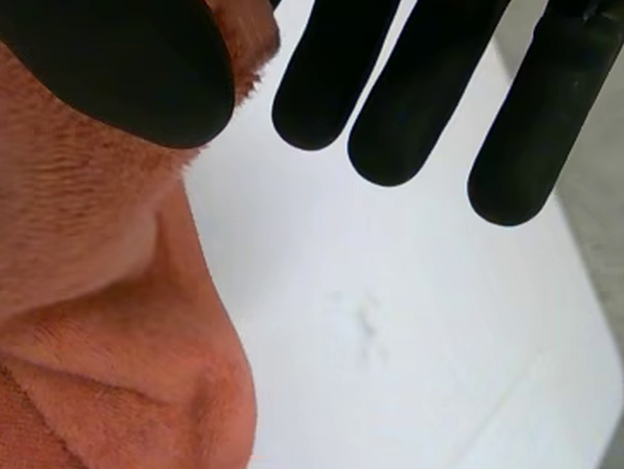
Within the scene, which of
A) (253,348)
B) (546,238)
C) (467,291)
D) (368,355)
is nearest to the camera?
(253,348)

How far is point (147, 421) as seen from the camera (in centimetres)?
27.0

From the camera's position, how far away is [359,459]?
37.7 centimetres

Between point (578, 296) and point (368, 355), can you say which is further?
point (578, 296)

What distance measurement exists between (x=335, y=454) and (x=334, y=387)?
0.04 metres

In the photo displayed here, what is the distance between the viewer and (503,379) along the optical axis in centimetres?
51.8

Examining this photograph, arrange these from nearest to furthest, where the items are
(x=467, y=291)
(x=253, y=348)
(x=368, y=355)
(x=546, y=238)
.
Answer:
(x=253, y=348), (x=368, y=355), (x=467, y=291), (x=546, y=238)

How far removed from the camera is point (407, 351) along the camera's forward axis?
0.43 metres

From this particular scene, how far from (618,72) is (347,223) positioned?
381mm

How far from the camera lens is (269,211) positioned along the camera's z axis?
1.225 ft

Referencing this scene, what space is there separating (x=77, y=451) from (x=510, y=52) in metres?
0.60

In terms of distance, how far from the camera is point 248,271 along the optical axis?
351mm

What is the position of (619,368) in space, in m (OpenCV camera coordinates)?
(0.324, 0.141, 0.718)

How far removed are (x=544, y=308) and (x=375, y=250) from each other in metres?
0.24

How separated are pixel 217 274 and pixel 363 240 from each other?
12.5 centimetres

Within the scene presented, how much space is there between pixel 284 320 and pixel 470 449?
0.606 feet

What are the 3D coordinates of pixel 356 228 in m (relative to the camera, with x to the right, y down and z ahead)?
(0.028, -0.004, 0.429)

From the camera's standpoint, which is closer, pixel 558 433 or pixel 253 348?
pixel 253 348

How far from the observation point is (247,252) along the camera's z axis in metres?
0.35

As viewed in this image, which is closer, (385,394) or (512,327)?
(385,394)

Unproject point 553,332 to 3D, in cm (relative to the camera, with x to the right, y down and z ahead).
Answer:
(21.6, 8.8, 61.0)

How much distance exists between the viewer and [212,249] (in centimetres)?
33.7

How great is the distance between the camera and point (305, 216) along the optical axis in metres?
0.40
